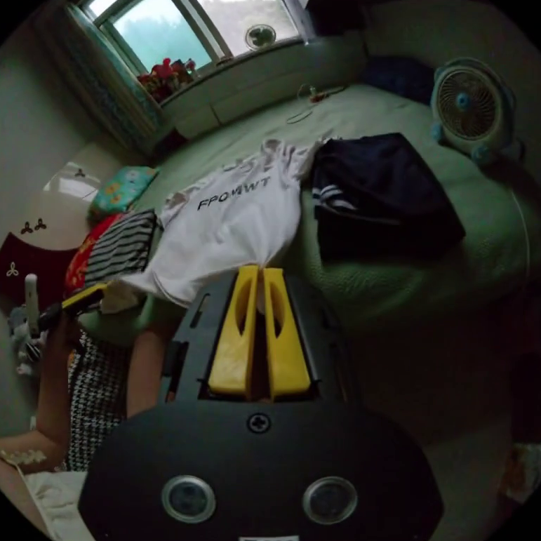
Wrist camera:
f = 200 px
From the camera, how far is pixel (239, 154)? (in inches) I'd estimate 35.9 in.
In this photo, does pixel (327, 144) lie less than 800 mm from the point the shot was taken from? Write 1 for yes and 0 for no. 1
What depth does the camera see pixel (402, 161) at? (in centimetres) That's 40.5 cm.
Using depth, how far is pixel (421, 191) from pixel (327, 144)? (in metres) That's roughly 0.286 m.
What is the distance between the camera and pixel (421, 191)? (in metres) I'd estimate 0.341 m.
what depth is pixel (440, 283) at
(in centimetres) Close to 31.7 cm.
